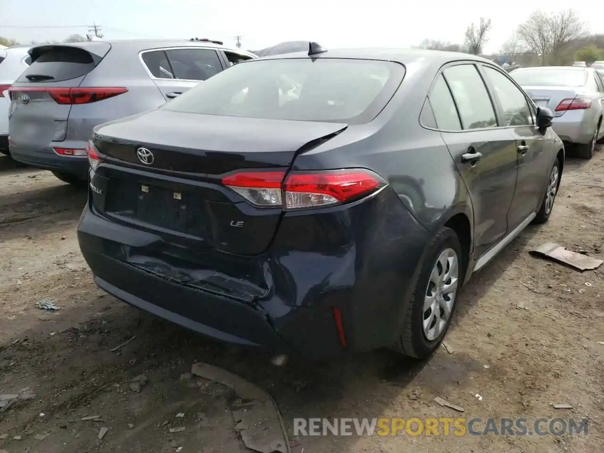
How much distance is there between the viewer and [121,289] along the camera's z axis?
2.47m

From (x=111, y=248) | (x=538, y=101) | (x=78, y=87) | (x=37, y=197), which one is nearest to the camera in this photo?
(x=111, y=248)

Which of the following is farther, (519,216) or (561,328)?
(519,216)

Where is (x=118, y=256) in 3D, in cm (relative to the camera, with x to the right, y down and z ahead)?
(-88, 15, 241)

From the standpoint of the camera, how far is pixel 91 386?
2.45 meters

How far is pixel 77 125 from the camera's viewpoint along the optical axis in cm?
464

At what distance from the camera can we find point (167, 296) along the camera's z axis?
223 cm

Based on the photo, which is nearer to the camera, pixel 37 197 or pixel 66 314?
pixel 66 314

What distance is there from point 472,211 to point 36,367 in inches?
96.9

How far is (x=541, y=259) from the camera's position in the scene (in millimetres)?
4113

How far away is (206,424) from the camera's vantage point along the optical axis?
2215 millimetres

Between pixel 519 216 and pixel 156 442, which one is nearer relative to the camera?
pixel 156 442

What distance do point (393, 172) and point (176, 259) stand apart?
1.02 metres

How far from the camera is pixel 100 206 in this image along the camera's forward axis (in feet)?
8.32

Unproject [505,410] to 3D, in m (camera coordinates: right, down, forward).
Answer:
(0.96, 0.87, 2.36)

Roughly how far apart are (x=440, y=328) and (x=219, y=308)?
4.24 ft

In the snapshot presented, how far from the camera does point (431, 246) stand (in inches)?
91.8

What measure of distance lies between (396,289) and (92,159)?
1.62m

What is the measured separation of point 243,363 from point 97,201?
44.7 inches

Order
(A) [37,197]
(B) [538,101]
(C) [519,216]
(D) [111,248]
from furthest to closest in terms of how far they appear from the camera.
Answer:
(B) [538,101], (A) [37,197], (C) [519,216], (D) [111,248]

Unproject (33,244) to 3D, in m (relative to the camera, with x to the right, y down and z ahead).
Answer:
(-2.31, 0.15, 4.30)

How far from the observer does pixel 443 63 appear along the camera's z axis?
2.87m

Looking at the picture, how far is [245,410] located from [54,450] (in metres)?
0.80
